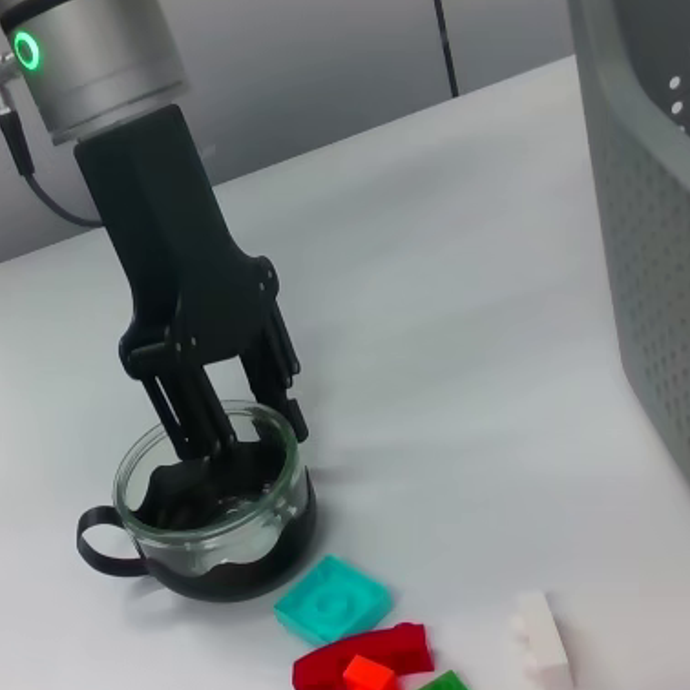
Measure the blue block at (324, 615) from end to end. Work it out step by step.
Actual size ≈ 3.3 cm
Edges: (302, 638), (365, 575)
Apparent size = √((365 − 302)² + (638 − 575)²) = 89 px
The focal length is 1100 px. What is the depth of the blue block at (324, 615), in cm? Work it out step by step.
Distance from the camera = focal length × actual size ÷ apparent size = 1100 × 3.3 ÷ 89 = 40.8 cm
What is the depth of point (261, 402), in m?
0.46
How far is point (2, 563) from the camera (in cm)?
49.1
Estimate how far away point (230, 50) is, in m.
0.70
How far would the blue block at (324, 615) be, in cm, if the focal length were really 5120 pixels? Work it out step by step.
Distance from the camera = focal length × actual size ÷ apparent size = 5120 × 3.3 ÷ 89 = 189.8 cm
